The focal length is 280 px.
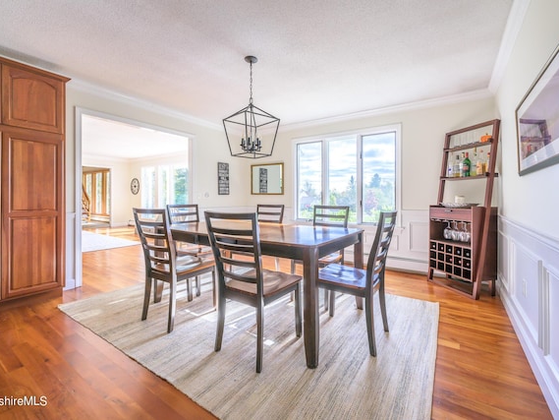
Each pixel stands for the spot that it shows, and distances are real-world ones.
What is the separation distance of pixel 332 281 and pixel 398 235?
2.45 metres

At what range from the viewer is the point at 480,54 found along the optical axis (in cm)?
256

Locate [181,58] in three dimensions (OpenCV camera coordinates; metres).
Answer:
(-0.92, -1.43, 2.69)

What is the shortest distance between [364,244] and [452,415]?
3157mm

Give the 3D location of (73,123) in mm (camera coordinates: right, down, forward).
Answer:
(-2350, -987, 3281)

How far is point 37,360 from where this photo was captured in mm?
1863

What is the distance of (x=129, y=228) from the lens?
9275 millimetres

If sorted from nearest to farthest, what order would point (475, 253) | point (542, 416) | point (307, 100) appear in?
point (542, 416) → point (475, 253) → point (307, 100)

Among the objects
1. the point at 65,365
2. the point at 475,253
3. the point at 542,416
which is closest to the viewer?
the point at 542,416

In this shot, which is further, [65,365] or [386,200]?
[386,200]

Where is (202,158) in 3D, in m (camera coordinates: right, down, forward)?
(-1.31, -0.88, 4.88)

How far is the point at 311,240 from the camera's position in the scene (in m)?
1.98

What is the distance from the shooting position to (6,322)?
2454 millimetres

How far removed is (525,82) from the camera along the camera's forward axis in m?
1.98

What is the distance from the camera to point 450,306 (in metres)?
2.70

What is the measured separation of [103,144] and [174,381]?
724cm

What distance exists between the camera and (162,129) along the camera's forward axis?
4267mm

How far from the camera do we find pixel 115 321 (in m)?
2.42

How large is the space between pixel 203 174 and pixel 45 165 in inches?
88.6

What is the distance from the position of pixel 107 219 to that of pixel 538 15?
451 inches

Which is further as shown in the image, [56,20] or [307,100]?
[307,100]

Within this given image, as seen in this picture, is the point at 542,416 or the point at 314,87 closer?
the point at 542,416

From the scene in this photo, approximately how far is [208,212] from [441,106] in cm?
349
